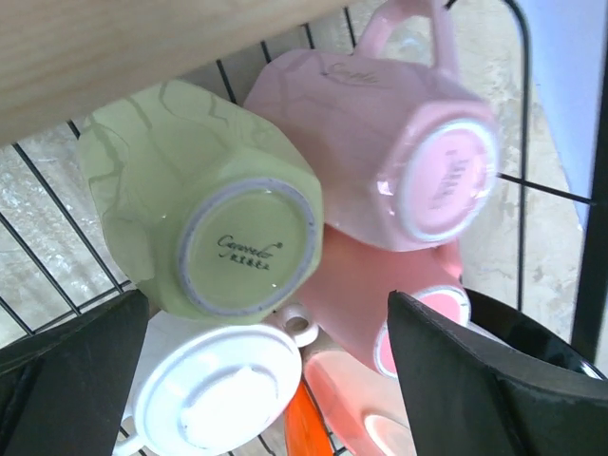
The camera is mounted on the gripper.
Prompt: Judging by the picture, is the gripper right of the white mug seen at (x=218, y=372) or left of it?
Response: Right

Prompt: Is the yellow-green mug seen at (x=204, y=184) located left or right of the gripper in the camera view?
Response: Left

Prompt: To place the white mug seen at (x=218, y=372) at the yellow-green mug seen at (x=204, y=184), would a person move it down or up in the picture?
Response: Up

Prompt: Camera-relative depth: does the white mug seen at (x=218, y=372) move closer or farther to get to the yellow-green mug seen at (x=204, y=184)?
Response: Closer

